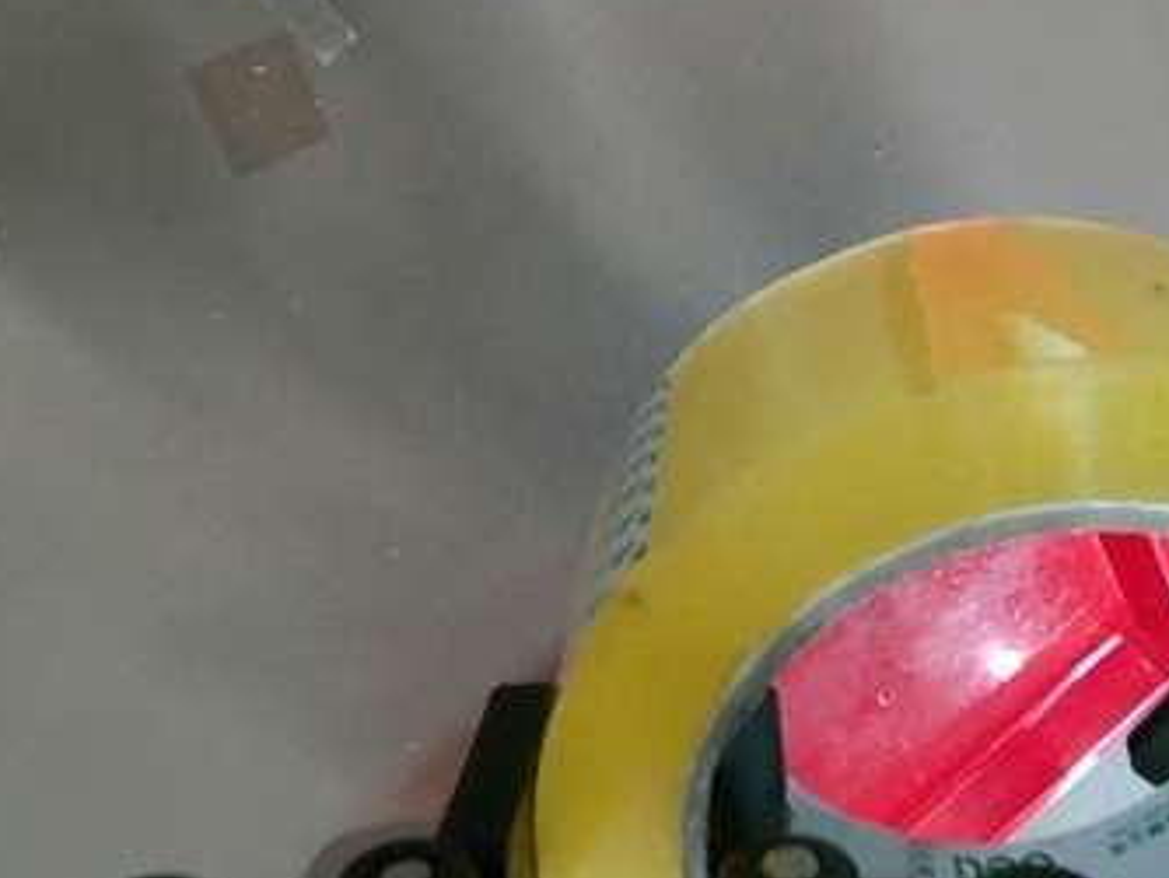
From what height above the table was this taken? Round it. 29 centimeters
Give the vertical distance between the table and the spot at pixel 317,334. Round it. 0 centimeters
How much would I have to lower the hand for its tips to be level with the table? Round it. 20 centimeters
